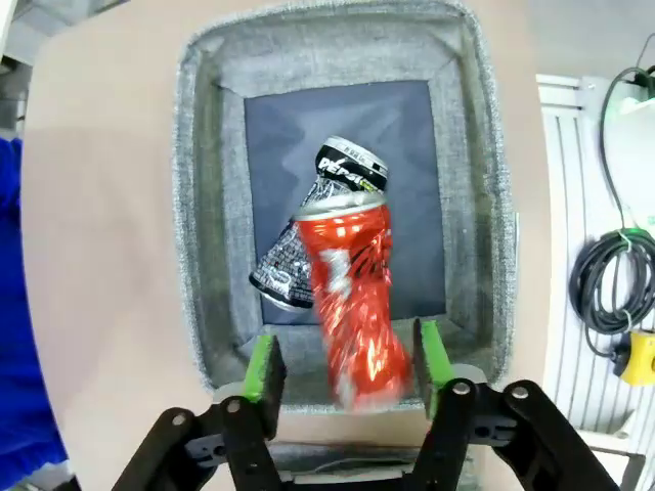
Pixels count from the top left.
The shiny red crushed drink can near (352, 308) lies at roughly 19.3 centimetres from the camera.
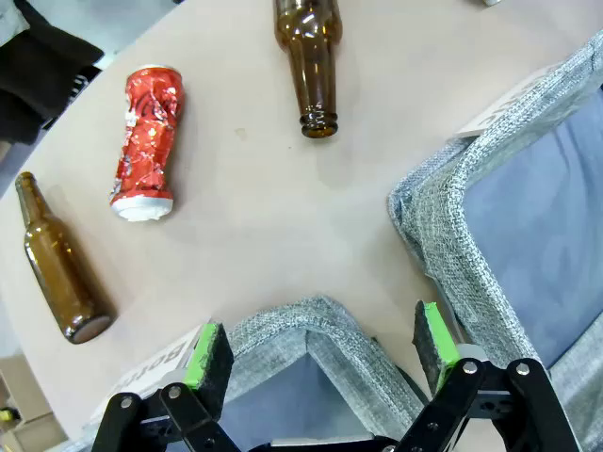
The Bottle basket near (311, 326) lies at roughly 17.6 centimetres from the camera.
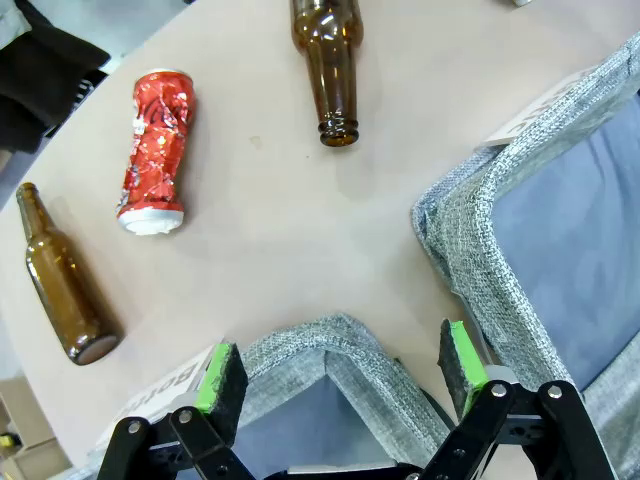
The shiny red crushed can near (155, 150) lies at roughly 24.0 centimetres from the camera.
